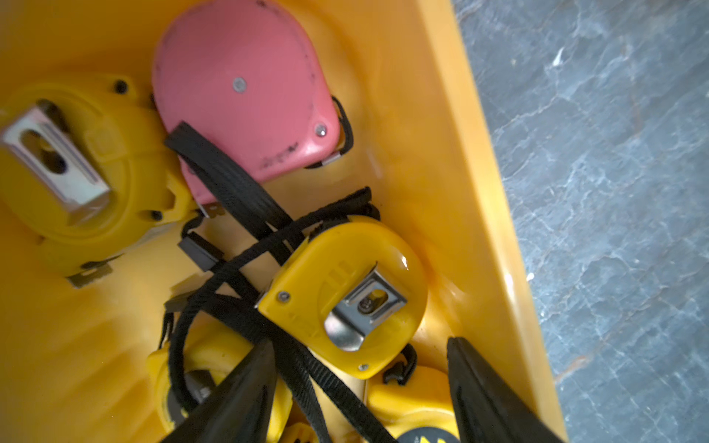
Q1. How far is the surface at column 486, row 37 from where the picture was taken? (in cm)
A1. 10.5 cm

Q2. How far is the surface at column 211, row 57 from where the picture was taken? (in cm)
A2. 8.0 cm

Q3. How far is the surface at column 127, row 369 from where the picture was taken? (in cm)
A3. 11.0 cm

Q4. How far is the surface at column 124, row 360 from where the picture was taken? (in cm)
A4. 11.0 cm

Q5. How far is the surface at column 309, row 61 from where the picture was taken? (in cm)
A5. 8.2 cm

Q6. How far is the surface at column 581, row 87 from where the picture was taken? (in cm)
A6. 10.9 cm

